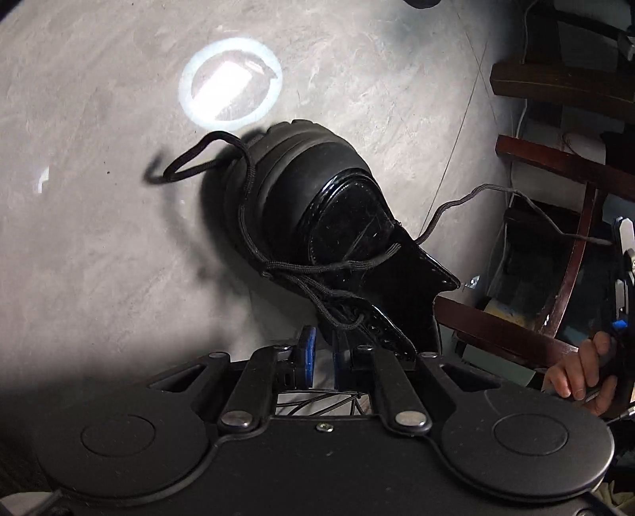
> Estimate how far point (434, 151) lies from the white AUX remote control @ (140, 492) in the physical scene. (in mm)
This image doesn't seem to have a white AUX remote control in it.
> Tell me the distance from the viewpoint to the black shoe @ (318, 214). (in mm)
Approx. 145 millimetres.
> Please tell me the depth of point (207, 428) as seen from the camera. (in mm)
Approx. 56 millimetres.
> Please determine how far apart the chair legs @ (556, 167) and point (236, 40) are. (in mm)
Approx. 576 millimetres.
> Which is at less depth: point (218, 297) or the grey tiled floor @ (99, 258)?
The grey tiled floor @ (99, 258).
